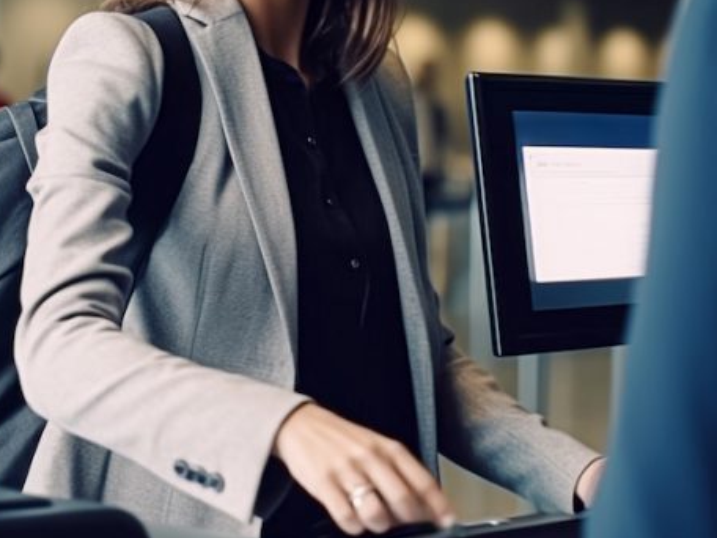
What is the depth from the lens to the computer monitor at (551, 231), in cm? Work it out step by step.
Opposite edges: (561, 77), (561, 353)
True span parallel to the image plane: about 24.5 cm
Apparent span = 353 - 77 = 276 px
Focal length: about 1910 px
Depth = focal length * true span / apparent span = 1910 * 24.5 / 276 = 169.5 cm
